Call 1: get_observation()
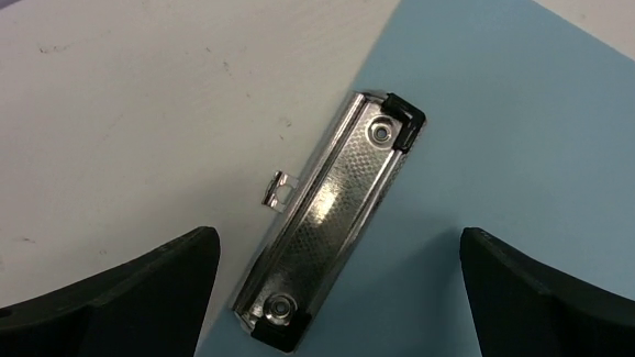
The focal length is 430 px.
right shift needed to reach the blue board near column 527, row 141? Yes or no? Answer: yes
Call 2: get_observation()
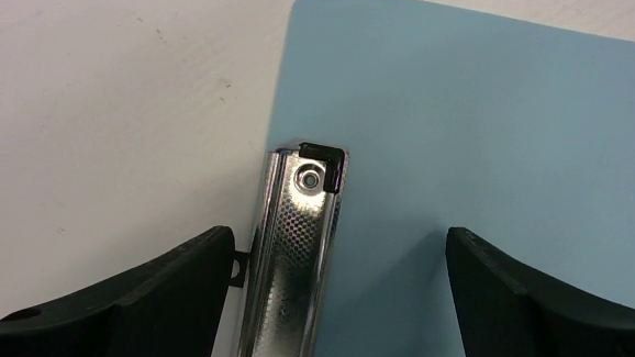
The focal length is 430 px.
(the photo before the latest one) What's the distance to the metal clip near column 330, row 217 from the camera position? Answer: 15.1 centimetres
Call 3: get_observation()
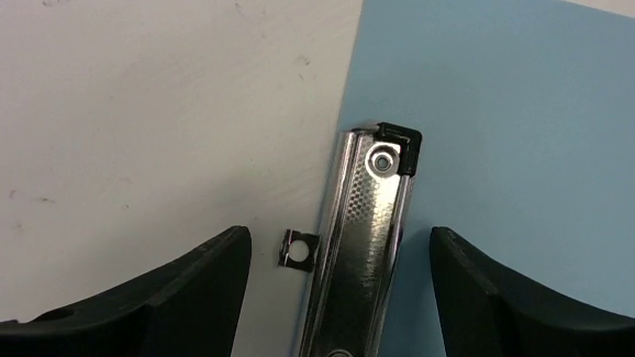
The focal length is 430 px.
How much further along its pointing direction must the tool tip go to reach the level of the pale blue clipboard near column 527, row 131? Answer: 3.1 centimetres
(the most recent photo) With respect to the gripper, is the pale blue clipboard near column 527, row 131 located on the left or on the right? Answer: right
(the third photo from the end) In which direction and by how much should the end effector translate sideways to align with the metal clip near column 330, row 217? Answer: left by 0.3 centimetres
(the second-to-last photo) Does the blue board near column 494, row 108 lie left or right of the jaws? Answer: right
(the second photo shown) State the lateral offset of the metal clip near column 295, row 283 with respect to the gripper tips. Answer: left by 1.4 centimetres
